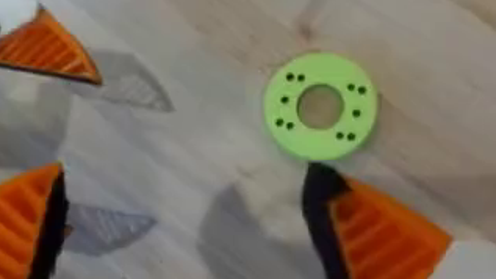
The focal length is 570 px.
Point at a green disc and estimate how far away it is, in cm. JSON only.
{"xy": [319, 107], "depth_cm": 47.3}
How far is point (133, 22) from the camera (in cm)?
51.0
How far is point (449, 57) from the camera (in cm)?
45.7
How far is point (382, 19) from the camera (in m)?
0.467
